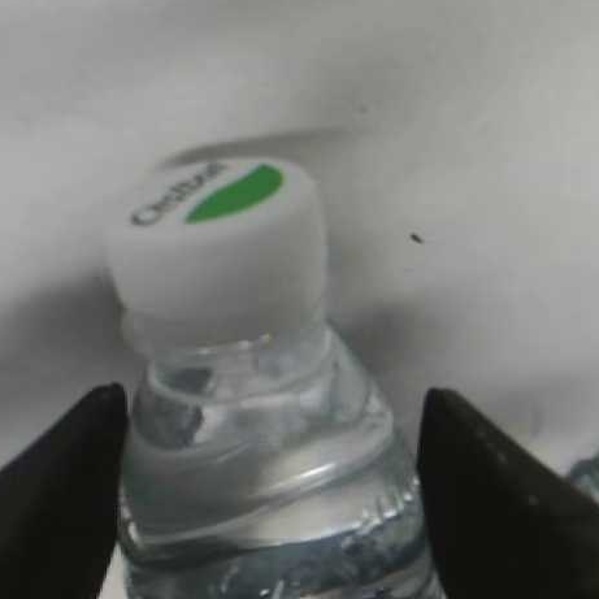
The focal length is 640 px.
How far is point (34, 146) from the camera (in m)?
0.11
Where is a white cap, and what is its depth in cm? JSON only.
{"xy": [216, 244], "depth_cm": 10.1}
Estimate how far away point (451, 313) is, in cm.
12.8
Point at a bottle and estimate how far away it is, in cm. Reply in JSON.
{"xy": [272, 487], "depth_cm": 9.8}
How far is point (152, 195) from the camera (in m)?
0.11
